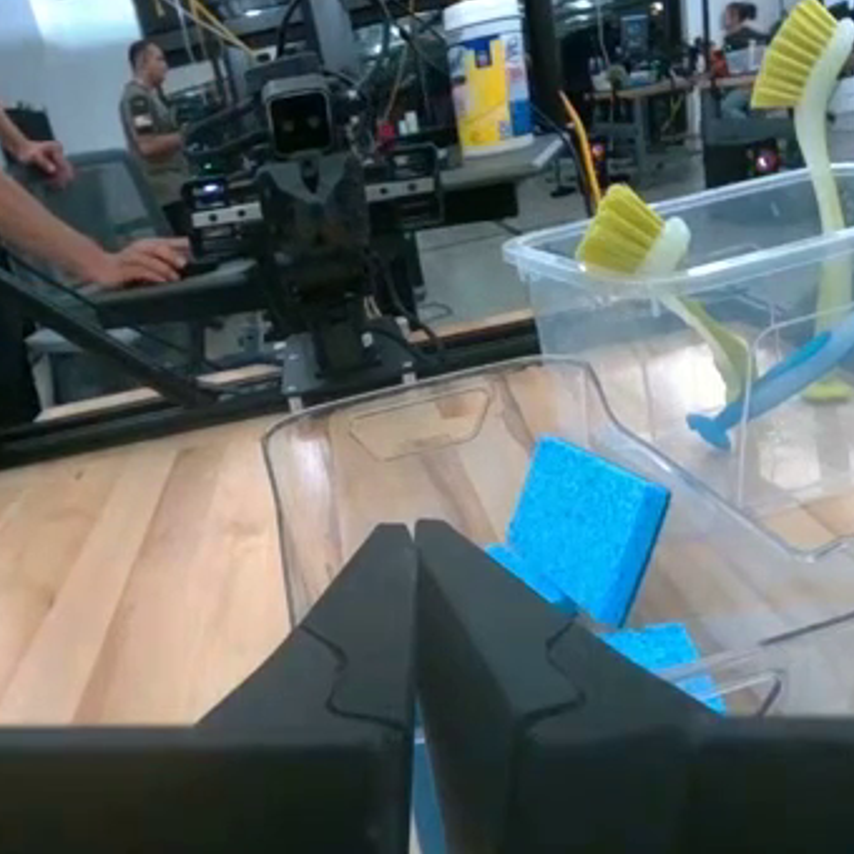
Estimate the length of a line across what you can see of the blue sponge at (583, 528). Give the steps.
Real size ≈ 6.2 cm
Edge pixels: (560, 589), (609, 463)
Size in the image = √((609 − 560)² + (589 − 463)²) = 135 px
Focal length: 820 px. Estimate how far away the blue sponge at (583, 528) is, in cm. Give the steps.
Distance = focal length × real size / size in the image = 820 × 6.2 / 135 = 37.7 cm
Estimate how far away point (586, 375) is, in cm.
47.2
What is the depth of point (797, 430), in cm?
44.0
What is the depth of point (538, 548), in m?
0.40
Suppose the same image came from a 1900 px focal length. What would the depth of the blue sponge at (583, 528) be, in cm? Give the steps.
Distance = focal length × real size / size in the image = 1900 × 6.2 / 135 = 87.3 cm
